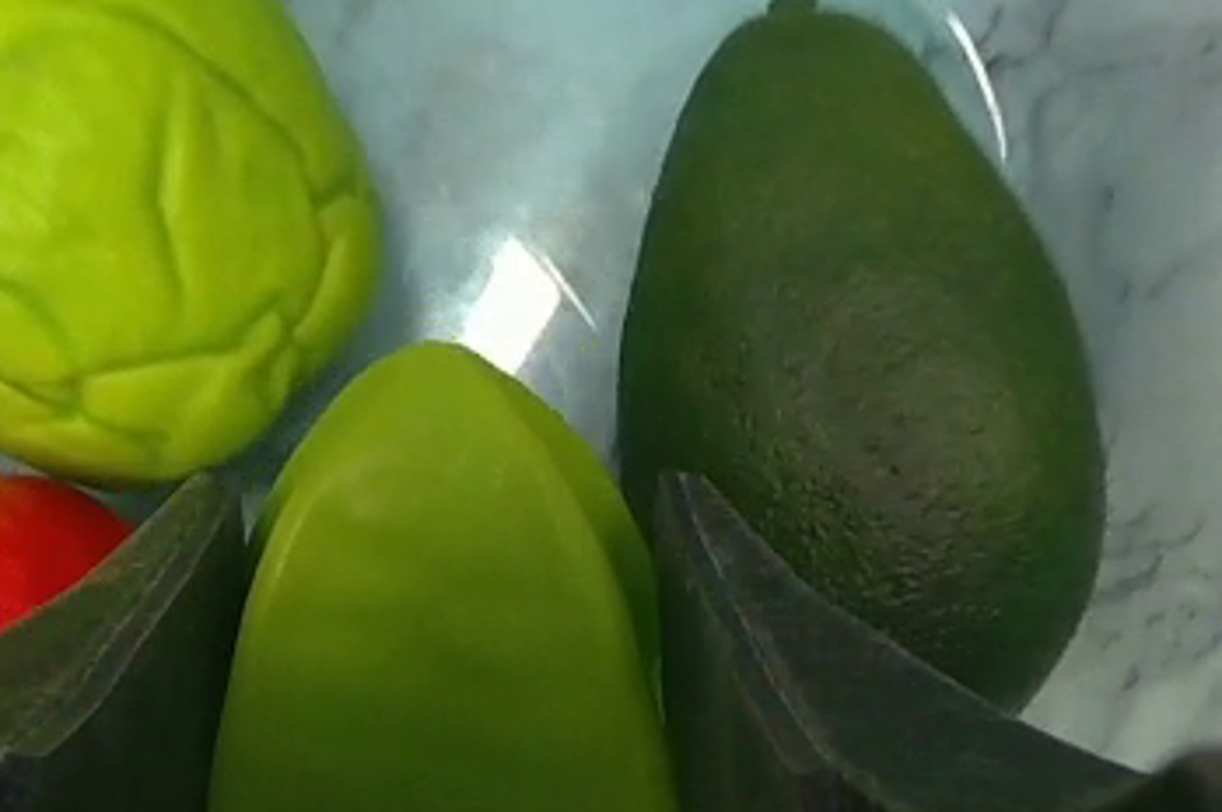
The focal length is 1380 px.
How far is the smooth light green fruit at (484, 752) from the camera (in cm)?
12.0
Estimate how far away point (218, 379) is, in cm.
15.7
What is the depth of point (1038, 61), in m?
0.211
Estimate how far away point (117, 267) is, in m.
0.150
